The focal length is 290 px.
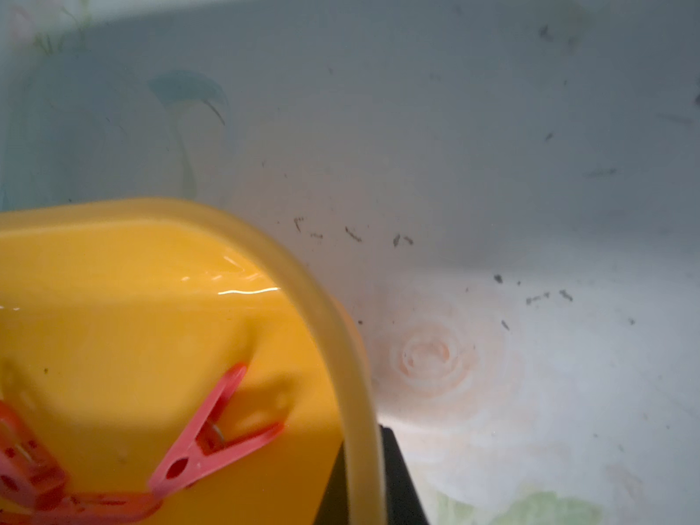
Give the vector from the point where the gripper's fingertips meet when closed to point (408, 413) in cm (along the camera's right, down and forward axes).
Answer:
(2.7, 2.2, 6.2)

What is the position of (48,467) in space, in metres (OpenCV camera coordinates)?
(-0.133, 0.084, 0.133)

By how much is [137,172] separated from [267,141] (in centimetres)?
10.1

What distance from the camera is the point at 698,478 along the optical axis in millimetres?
114

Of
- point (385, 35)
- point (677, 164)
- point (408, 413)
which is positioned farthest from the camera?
point (408, 413)

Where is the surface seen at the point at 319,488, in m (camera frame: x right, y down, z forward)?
(-0.011, 0.078, 0.107)

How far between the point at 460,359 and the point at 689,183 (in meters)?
0.107

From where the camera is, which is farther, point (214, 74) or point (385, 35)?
point (214, 74)

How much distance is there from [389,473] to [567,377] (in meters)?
0.103

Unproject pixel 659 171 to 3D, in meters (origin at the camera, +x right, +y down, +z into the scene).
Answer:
(0.115, -0.032, 0.106)

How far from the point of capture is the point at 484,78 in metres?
0.122

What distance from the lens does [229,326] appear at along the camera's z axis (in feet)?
0.400

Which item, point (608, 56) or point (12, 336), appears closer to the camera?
point (608, 56)

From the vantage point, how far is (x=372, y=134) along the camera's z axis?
141 mm

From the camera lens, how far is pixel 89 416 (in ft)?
0.439

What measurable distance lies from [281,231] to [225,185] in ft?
0.142

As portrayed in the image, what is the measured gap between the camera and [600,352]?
12.0cm

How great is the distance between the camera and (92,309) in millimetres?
136

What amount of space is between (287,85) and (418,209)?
0.290 ft

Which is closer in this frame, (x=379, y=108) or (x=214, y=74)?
(x=379, y=108)

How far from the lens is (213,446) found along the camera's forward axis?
11.8 cm

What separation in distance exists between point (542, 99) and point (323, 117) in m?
0.095

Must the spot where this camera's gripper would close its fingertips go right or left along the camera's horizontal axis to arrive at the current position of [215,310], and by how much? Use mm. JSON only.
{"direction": "left", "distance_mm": 60}

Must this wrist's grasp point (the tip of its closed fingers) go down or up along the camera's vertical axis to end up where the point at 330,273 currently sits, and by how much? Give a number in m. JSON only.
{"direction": "up", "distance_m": 0.048}

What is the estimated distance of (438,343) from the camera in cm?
14.3

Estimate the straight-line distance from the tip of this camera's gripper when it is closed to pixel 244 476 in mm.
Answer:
58

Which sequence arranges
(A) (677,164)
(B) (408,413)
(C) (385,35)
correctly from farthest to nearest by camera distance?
(B) (408,413)
(C) (385,35)
(A) (677,164)
